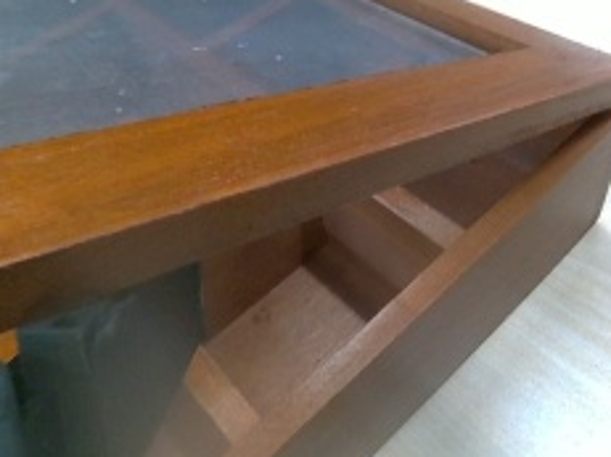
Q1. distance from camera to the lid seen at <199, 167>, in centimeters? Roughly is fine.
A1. Approximately 8 cm

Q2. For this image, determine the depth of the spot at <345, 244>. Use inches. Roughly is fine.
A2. Approximately 8 in

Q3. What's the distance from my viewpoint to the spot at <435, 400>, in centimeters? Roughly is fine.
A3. Approximately 17 cm

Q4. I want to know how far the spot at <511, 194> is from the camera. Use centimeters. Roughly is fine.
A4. Approximately 14 cm

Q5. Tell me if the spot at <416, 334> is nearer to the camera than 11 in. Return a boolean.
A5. True

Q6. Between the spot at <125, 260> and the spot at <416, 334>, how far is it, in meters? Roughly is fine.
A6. Approximately 0.08 m

